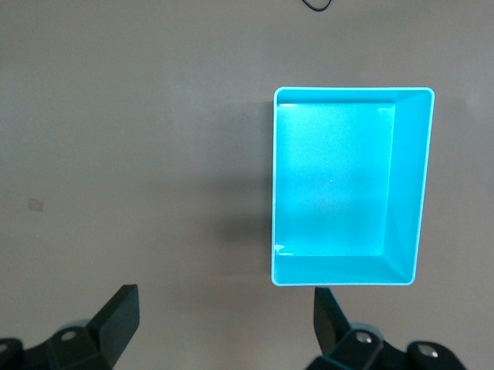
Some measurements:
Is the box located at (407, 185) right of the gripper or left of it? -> Right.
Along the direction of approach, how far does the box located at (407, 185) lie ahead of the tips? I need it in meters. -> ~0.347 m.
